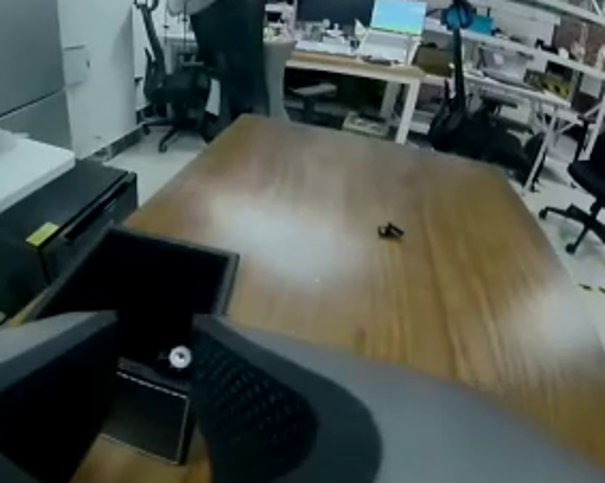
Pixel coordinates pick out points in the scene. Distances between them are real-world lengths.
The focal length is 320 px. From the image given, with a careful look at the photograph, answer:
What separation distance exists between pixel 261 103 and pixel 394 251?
1047mm

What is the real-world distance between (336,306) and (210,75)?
1297 mm

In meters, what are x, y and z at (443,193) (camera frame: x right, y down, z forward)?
(0.248, -0.074, 0.594)

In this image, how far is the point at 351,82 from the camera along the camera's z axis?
277.3 cm

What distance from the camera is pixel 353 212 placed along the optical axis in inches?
19.44

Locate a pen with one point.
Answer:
(178, 357)

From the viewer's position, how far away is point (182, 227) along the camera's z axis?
15.12 inches

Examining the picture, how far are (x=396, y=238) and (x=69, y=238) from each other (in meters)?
0.680

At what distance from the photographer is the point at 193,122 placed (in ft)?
7.222

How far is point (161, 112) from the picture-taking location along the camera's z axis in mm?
2346

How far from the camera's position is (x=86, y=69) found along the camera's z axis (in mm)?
1314

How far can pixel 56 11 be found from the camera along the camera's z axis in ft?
2.375

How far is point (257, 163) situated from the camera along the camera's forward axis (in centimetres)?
55.7

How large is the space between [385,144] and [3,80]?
1.116 m

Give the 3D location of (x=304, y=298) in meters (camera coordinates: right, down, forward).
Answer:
(0.003, 0.058, 0.352)

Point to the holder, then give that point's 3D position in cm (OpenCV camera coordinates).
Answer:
(146, 287), at (-10.6, 3.7, 21.5)

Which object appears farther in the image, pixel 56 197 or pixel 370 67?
pixel 370 67

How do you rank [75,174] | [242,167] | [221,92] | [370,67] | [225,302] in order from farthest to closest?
[370,67] → [221,92] → [75,174] → [242,167] → [225,302]

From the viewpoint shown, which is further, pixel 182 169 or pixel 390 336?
pixel 182 169
